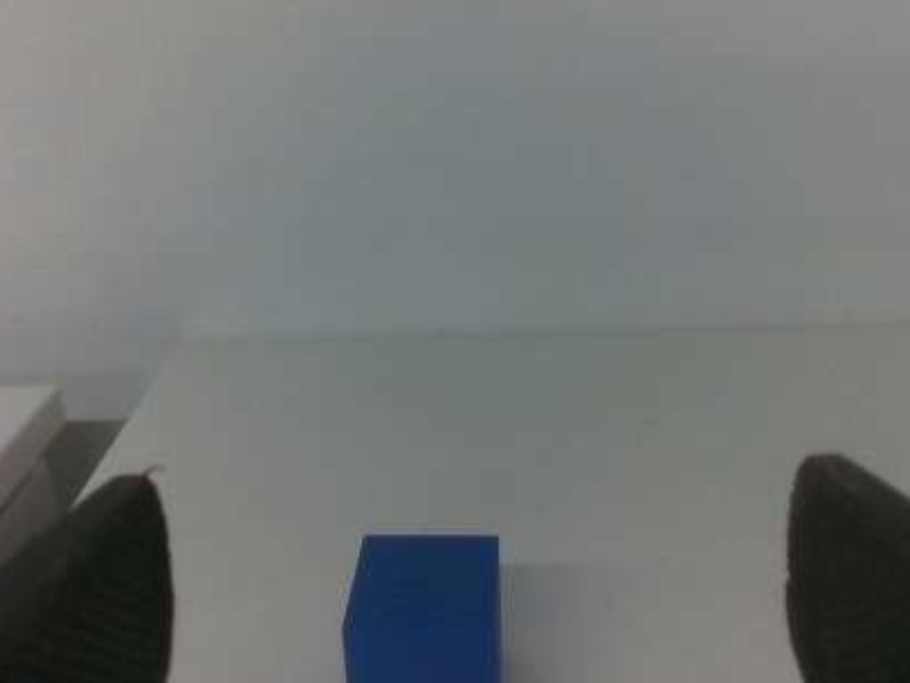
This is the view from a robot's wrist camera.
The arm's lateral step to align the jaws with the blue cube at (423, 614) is 12 millimetres left.
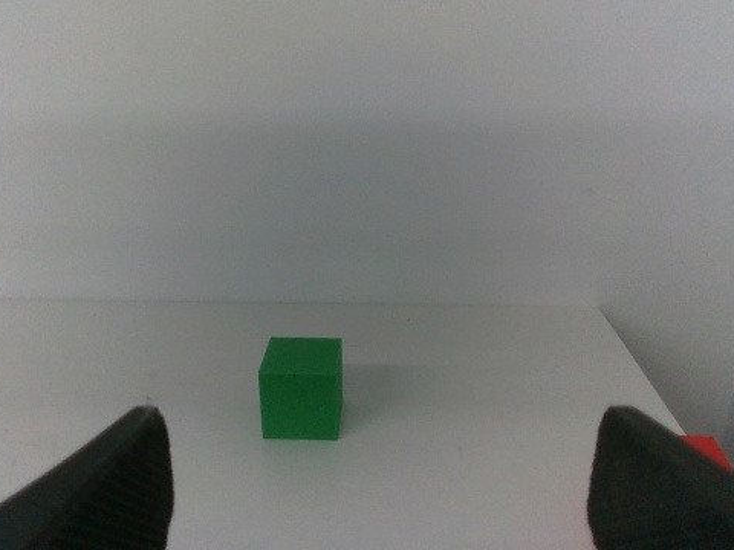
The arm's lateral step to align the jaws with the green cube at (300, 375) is 35 millimetres left.
